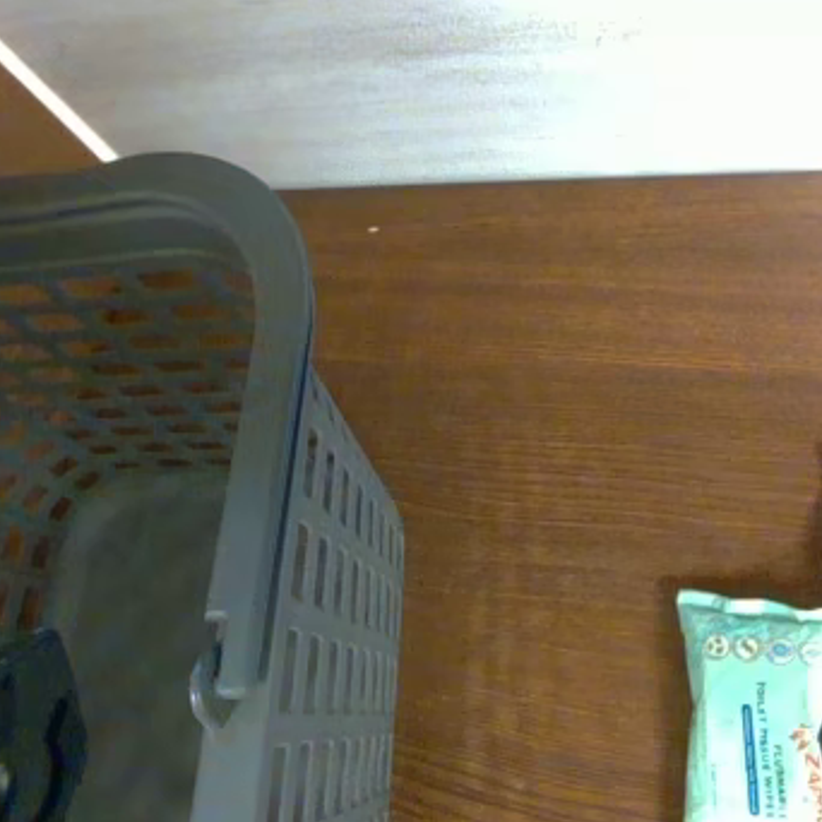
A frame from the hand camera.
Taking the green packet at (763,645) as zero, is the gripper's sideways error toward the camera's right or left?
a) left b) right
Answer:
a
If this photo were printed and then turned round through a full circle, which side would the grey basket at (20,431) be on, left or right?
a) left b) right
Answer:
a
